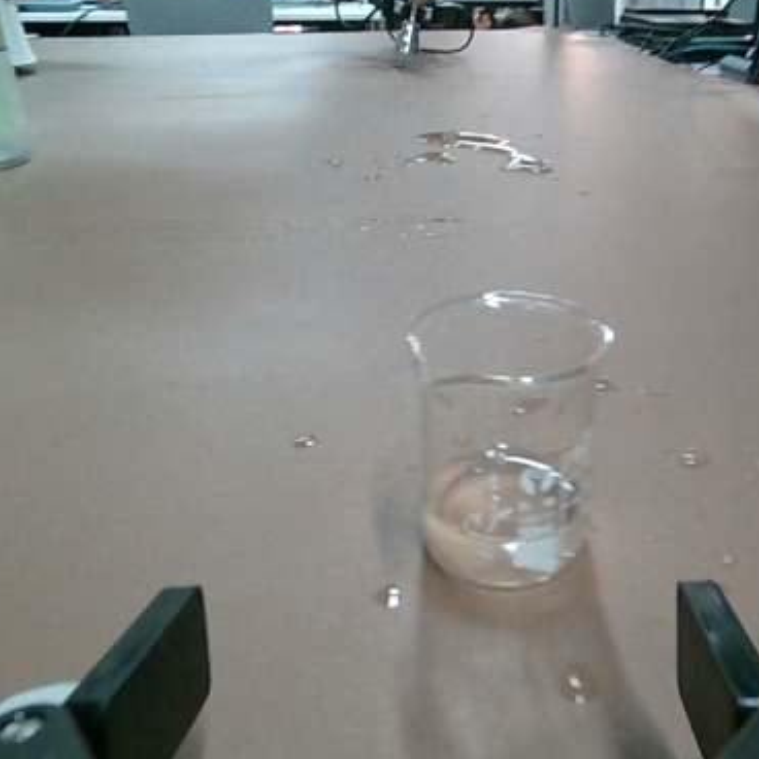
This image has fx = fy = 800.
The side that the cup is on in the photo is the right.
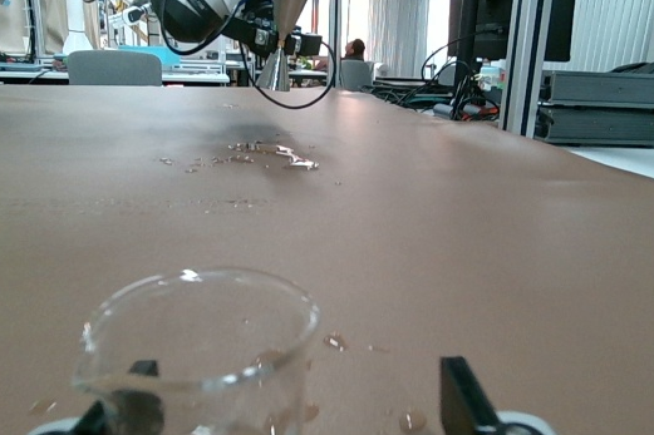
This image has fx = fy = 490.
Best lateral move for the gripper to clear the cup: right.
